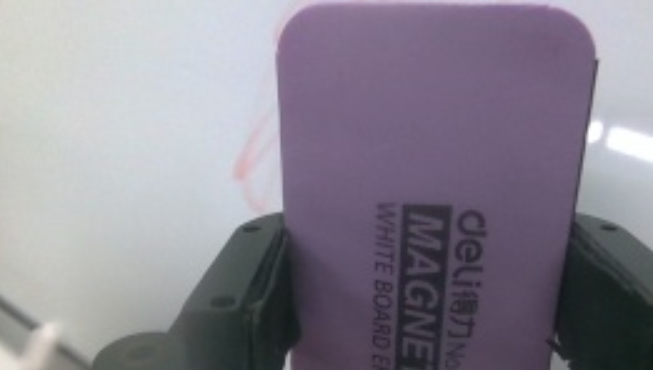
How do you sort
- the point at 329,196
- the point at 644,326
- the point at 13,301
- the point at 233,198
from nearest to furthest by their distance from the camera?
the point at 644,326
the point at 329,196
the point at 233,198
the point at 13,301

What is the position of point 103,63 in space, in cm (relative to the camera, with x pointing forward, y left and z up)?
(24.6, 9.5, 5.2)

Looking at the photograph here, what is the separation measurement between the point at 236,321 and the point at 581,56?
5.8 cm

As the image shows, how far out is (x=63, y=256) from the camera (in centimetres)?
23.6

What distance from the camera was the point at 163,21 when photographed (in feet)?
0.769

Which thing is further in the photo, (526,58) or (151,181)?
(151,181)

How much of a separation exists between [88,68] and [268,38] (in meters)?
0.092

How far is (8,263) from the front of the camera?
25.1cm

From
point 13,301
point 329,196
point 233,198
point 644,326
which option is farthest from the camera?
point 13,301

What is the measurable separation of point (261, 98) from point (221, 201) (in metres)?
0.041

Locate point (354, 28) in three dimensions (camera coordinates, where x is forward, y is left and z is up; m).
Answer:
(0.076, -0.004, 0.021)

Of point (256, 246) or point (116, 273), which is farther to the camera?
point (116, 273)

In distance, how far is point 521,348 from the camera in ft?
0.269

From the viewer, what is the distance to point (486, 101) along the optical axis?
0.076 m

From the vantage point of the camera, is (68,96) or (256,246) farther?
(68,96)

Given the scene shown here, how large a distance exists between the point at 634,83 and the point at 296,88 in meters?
0.115

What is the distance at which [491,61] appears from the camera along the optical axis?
2.94 inches

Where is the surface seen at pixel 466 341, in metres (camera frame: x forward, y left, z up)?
(0.083, -0.022, -0.025)

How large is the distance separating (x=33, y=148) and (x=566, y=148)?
0.244 m

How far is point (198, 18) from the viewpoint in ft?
0.742

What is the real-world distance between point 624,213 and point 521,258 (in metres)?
0.083

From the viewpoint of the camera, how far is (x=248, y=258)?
8.0 cm

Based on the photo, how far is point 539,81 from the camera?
0.075 meters
